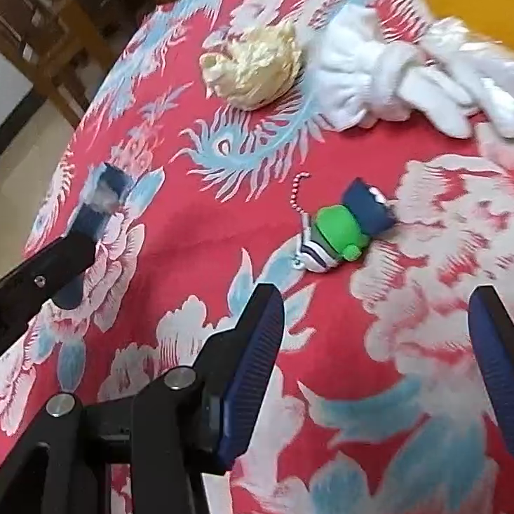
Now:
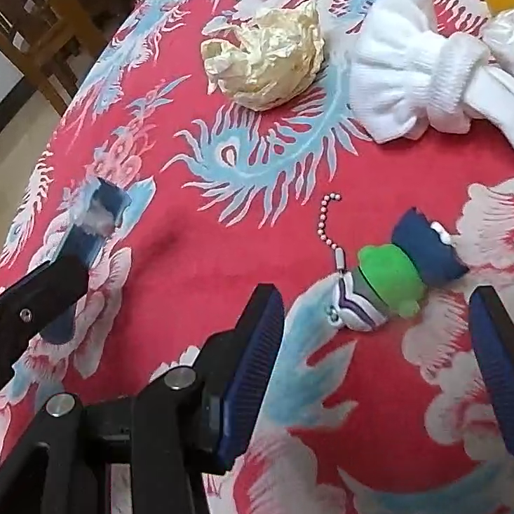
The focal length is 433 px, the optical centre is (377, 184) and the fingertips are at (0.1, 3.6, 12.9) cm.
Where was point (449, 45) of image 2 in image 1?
[385, 52]
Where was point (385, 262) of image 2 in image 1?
[335, 218]
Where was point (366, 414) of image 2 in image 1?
[320, 338]
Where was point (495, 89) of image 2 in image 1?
[424, 84]
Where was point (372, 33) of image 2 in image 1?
[330, 45]
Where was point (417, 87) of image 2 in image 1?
[363, 86]
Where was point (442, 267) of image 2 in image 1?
[377, 221]
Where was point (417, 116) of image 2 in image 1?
[366, 109]
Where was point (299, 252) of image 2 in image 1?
[276, 219]
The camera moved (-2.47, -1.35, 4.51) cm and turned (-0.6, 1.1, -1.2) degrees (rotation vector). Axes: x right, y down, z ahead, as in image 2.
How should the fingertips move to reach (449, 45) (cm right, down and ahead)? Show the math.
Same point in image 1: (385, 52)
Lens distortion: small
Without the rotation = (385, 52) rotated by (0.6, -1.1, 1.2) degrees = (380, 47)
Parallax in x = 380 - 449 = -69 px
Pixels from centre = 380 - 377 = 3 px
Depth = (focal length * move right - pixels from centre * move ahead) / parallax = (433 * (-2.47) - 3 * 4.51) / (-69) = (-1069.51 - 13.53) / (-69) = -1083.04 / (-69) = 15.7 cm
Right of the camera: about 2.7 cm
Down from the camera: about -5.3 cm
From the fingertips = (right, down, depth) - fingertips = (2.7, -5.3, 15.7) - (0.1, 3.6, 12.9) = (2.6, -8.9, 2.8) cm
Between the fingers? no
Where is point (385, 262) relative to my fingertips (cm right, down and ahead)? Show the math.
Same point in image 1: (335, 218)
Lens distortion: small
Without the rotation = (335, 218) rotated by (0.6, -1.1, 1.2) degrees = (326, 213)
Parallax in x = 326 - 385 = -59 px
Pixels from centre = 326 - 377 = -51 px
Depth = (focal length * move right - pixels from centre * move ahead) / parallax = (433 * (-2.47) - (-51) * 4.51) / (-59) = (-1069.51 - (-230.01)) / (-59) = -839.5 / (-59) = 14.2 cm
Right of the camera = (x - centre x) * depth / focal length = (385 - 377) * 14.2 / 433 = 0.3 cm
Down from the camera = (y - centre y) * depth / focal length = (262 - 184) * 14.2 / 433 = 2.6 cm
From the fingertips = (right, down, depth) - fingertips = (0.3, 2.6, 14.2) - (0.1, 3.6, 12.9) = (0.2, -1.0, 1.3) cm
Between the fingers? no
